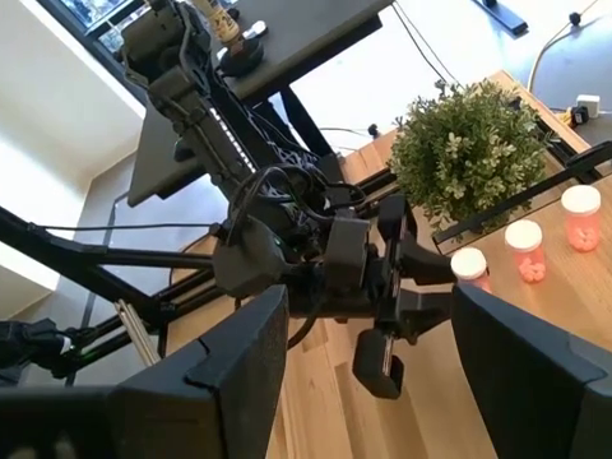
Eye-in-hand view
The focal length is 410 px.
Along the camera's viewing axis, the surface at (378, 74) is 2407 mm out.
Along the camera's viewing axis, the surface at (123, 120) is 3578 mm out.
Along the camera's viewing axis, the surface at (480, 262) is 315 mm out.
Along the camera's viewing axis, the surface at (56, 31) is 3082 mm out.
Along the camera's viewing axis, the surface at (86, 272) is 679 mm out.
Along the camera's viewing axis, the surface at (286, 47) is 904 mm out.
